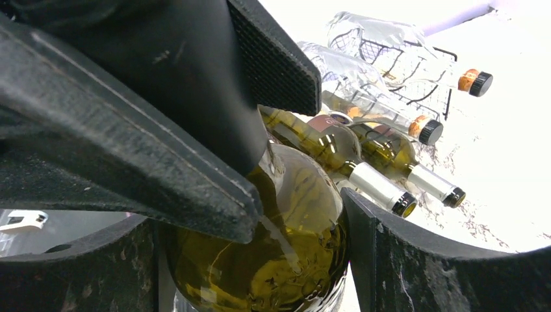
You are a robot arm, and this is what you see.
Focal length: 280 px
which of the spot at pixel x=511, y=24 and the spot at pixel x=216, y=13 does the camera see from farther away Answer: The spot at pixel x=511, y=24
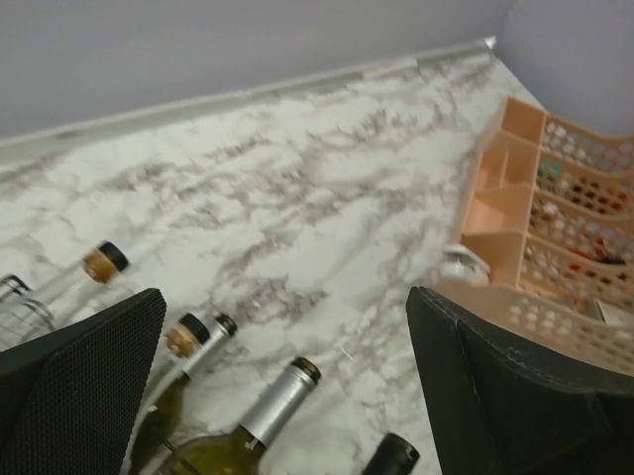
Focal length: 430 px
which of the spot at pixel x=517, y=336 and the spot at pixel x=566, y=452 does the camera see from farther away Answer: The spot at pixel x=517, y=336
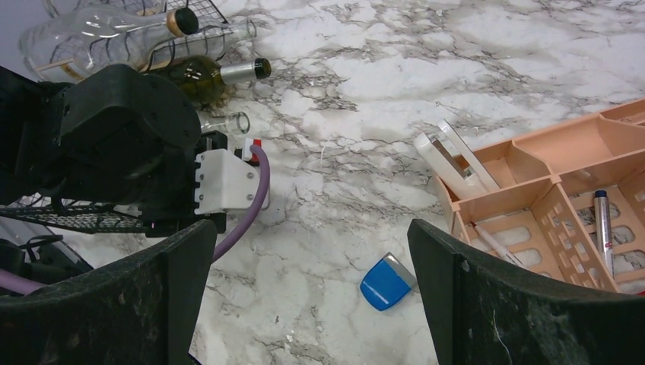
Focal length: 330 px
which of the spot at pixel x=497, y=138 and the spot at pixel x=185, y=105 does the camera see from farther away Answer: The spot at pixel x=497, y=138
